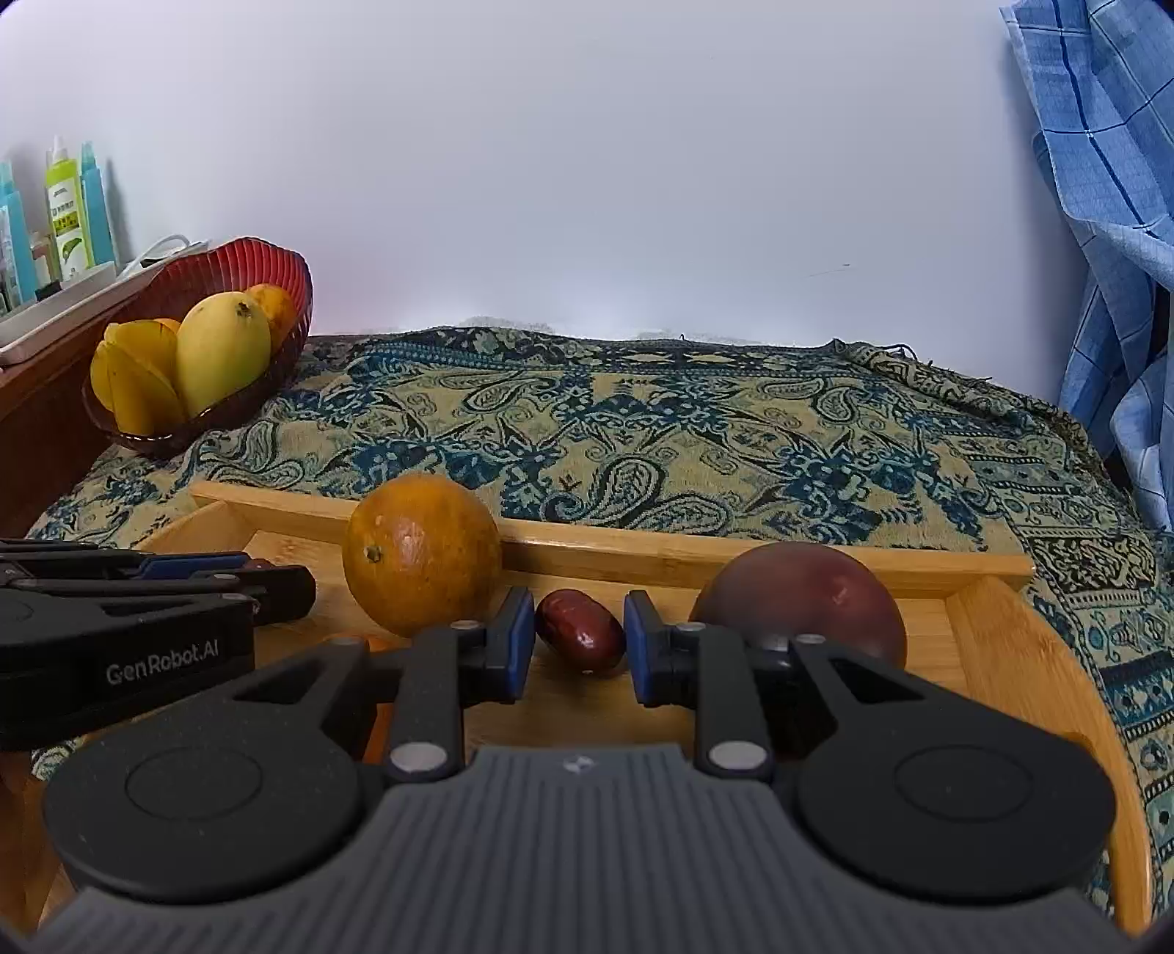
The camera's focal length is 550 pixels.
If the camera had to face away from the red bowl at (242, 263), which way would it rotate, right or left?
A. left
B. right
B
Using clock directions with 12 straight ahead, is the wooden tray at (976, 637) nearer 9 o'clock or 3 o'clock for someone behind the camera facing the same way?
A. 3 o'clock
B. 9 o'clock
A
